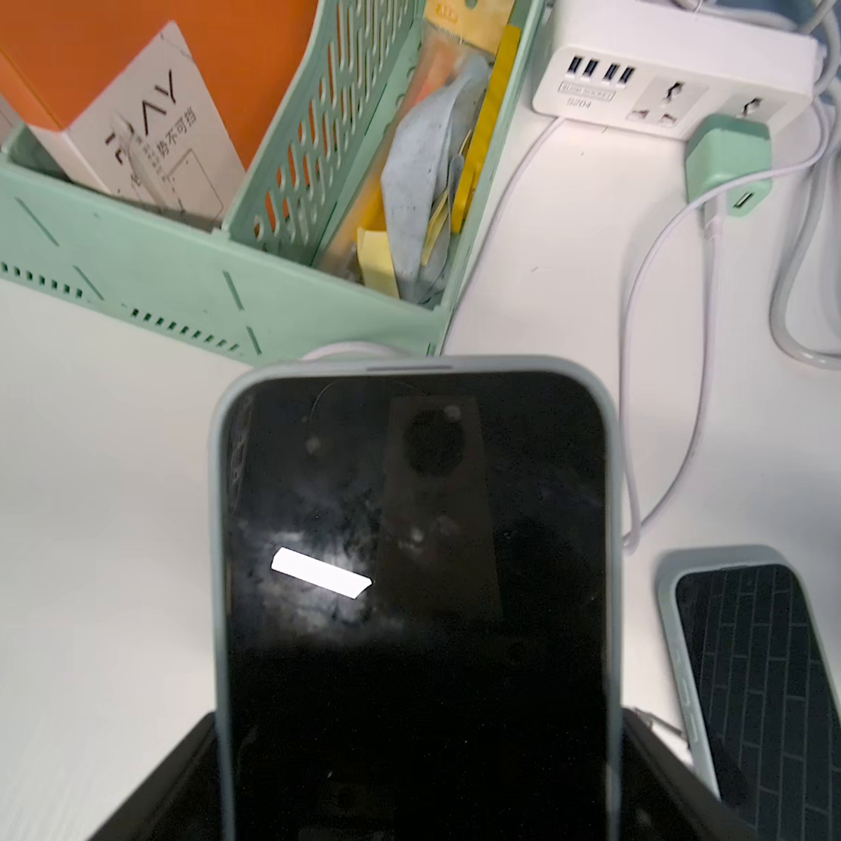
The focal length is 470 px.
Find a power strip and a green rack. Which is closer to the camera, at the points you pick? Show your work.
Power strip: pixel (650, 65), depth ≈ 26.5 cm
Green rack: pixel (230, 290), depth ≈ 18.6 cm
Depths: 18.6 < 26.5
Closer: green rack
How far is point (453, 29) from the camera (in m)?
0.297
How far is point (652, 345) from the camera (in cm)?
27.1
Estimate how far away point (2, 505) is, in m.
0.213
